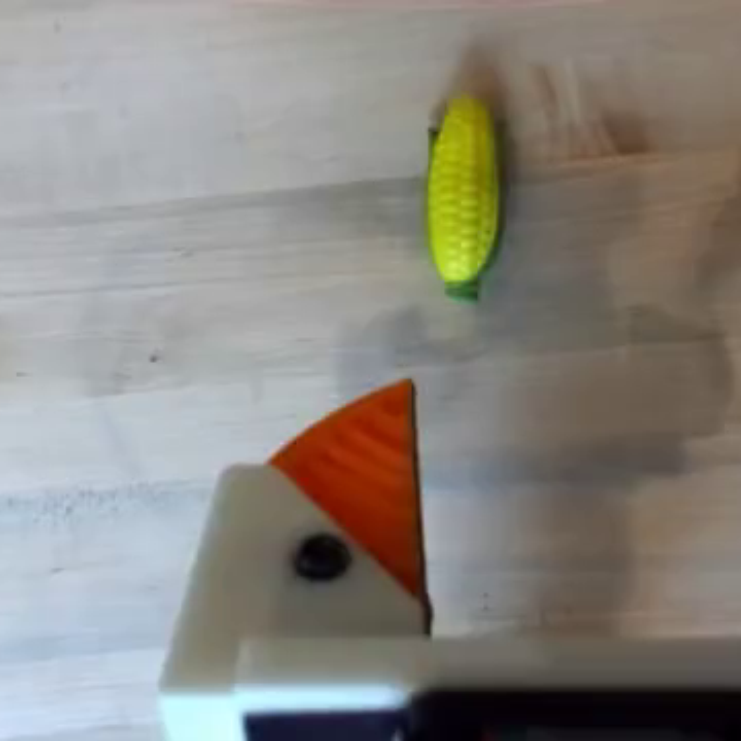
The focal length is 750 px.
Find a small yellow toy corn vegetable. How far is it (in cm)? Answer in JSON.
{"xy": [462, 165], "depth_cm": 32.7}
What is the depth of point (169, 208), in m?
0.360
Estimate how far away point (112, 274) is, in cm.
36.5
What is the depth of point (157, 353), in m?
0.370
